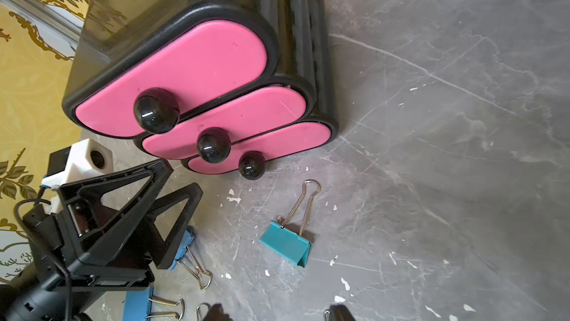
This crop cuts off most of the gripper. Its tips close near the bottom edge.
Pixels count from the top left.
Question: How far does the TCP still need to travel forward to reach the level of the pink drawer near (274, 105)?
Answer: 14.1 cm.

Question: What forward advance puts the fingertips level with the black knob near (155, 105)?
Answer: 11.2 cm.

Question: What's the left-right and up-down distance between where the gripper is pointing and the black knob near (155, 105)?
Answer: Left 8.2 cm; up 4.7 cm.

Question: am i left of the teal binder clip near (287, 242)
Answer: Yes.

